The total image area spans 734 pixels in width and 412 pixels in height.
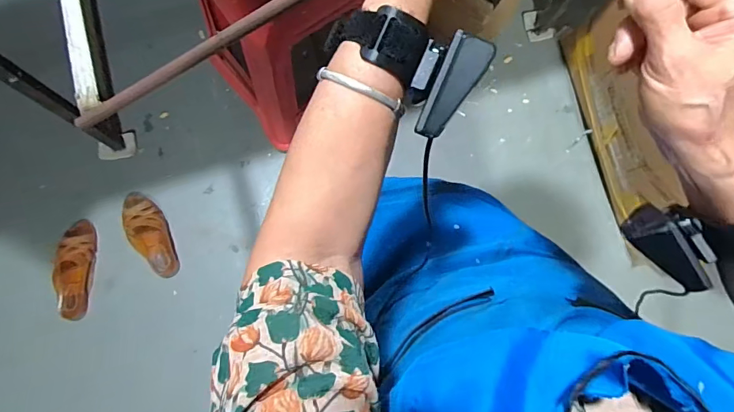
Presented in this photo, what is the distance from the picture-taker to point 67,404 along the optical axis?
1063 mm

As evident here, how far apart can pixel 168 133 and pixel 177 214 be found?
8.71 inches

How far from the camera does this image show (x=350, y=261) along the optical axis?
26.9 cm

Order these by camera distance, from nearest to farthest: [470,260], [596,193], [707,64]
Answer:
[707,64] < [470,260] < [596,193]

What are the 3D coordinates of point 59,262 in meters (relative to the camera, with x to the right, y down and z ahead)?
(-0.707, 0.128, 0.979)

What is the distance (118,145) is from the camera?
1120mm

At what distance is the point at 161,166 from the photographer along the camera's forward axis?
44.32 inches

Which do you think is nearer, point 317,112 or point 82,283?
point 317,112

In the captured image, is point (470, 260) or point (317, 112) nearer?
point (317, 112)

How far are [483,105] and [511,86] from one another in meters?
0.107

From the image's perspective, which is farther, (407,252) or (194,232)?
(194,232)

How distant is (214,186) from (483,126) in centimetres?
74.4

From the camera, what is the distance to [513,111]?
119.5 centimetres

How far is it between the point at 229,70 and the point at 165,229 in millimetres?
426

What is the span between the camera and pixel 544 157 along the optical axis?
1195 millimetres

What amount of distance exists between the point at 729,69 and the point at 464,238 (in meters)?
0.382

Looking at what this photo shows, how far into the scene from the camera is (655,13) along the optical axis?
240 millimetres

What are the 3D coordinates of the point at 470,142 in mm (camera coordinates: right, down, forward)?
(273, -170, 1164)

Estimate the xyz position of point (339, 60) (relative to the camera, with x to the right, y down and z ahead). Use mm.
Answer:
(-17, -91, 265)

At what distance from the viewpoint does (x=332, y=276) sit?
0.822 ft

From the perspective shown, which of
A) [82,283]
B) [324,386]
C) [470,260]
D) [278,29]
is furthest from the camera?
[82,283]

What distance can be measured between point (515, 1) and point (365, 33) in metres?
1.143

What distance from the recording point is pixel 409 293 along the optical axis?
1.721 ft
